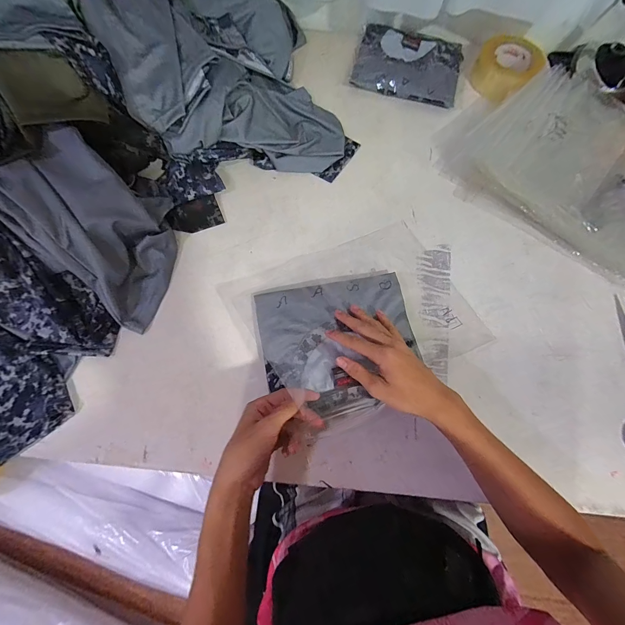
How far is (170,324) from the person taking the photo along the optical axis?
47.3 cm

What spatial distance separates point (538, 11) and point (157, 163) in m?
0.780

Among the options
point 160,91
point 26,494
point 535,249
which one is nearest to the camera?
point 160,91

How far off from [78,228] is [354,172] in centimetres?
45.5

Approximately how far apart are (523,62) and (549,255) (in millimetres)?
433

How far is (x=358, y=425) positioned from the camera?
42.6 cm

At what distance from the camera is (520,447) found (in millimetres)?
426

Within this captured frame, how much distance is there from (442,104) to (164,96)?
0.522 m

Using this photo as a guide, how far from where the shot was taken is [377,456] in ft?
1.372

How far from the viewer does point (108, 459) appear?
0.404m

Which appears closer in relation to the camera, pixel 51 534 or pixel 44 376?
pixel 44 376

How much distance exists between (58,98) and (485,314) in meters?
0.686

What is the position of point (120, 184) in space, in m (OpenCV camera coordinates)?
(-0.276, -0.184, 0.435)

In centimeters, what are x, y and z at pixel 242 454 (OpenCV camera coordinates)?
(-7.4, 15.2, 32.3)

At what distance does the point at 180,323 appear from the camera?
1.559ft

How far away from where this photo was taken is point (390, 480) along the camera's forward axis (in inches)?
16.06

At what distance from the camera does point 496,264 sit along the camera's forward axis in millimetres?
523

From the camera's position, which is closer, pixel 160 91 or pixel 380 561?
pixel 380 561

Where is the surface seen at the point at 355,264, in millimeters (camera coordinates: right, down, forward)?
(72, -81, 512)

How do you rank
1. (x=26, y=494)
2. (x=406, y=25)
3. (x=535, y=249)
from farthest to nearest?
(x=26, y=494) → (x=406, y=25) → (x=535, y=249)

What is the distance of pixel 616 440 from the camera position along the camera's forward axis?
428 mm

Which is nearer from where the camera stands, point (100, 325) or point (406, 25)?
point (100, 325)

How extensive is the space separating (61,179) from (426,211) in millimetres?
564
